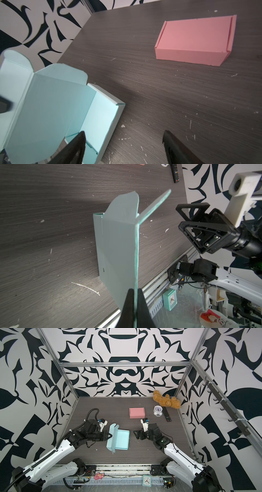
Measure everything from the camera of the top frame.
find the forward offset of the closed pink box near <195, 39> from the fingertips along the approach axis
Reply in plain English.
To be level with the closed pink box near <195, 39>, the gripper must still advance 175 mm.
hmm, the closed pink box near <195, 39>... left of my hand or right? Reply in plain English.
To center on the closed pink box near <195, 39>, the arm must translate right.
